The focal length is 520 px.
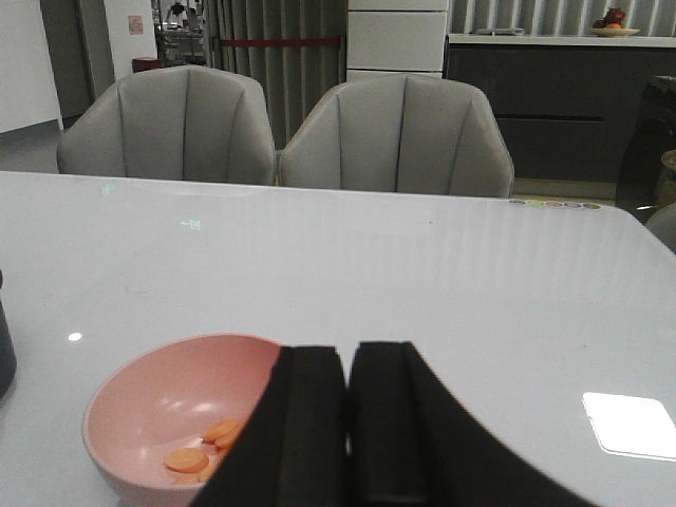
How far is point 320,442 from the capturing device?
8.1cm

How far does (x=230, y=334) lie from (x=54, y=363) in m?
0.174

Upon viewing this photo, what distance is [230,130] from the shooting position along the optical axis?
1.157 meters

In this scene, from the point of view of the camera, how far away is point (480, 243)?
685mm

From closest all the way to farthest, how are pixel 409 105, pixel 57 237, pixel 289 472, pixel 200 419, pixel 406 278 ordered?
1. pixel 289 472
2. pixel 200 419
3. pixel 406 278
4. pixel 57 237
5. pixel 409 105

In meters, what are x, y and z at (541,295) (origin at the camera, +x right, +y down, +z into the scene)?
(0.220, 0.057, 0.556)

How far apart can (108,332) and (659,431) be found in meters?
0.457

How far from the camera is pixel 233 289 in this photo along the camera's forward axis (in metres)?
0.560

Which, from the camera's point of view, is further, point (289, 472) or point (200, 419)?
point (200, 419)

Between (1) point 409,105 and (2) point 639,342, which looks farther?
(1) point 409,105

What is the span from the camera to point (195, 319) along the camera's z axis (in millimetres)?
505

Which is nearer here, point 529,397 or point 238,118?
point 529,397

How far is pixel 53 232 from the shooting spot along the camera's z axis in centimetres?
70.4

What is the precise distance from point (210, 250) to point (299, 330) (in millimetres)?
220

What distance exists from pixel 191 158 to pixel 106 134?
18.7cm

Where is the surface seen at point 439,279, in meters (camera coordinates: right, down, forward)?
(0.119, 0.043, 0.588)

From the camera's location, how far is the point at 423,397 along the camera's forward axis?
9.1 centimetres

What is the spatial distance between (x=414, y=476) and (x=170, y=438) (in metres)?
0.312

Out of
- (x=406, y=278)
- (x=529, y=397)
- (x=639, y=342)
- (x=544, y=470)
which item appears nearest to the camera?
(x=544, y=470)

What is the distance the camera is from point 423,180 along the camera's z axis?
44.23 inches

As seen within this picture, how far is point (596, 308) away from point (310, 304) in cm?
29.1

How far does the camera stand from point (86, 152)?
1139 mm

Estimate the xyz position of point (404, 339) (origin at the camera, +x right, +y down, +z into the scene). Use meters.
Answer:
(0.063, 0.089, 0.473)
